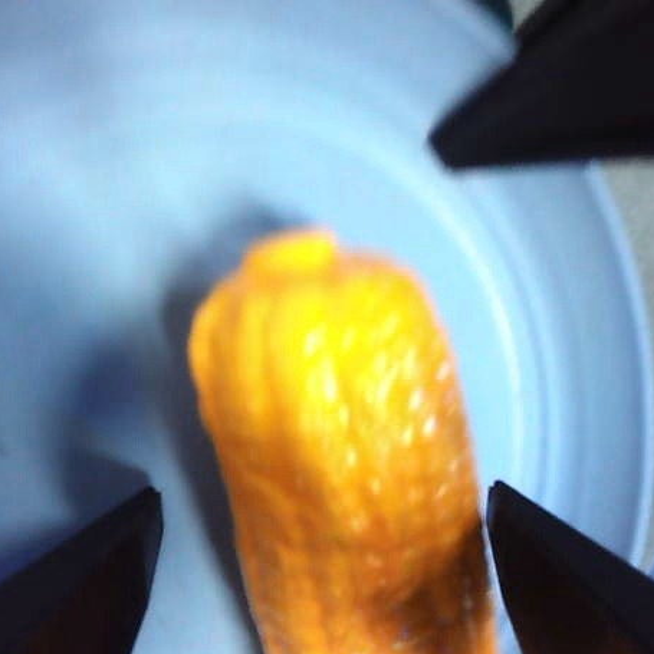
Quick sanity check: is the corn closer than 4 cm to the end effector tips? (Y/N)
Y

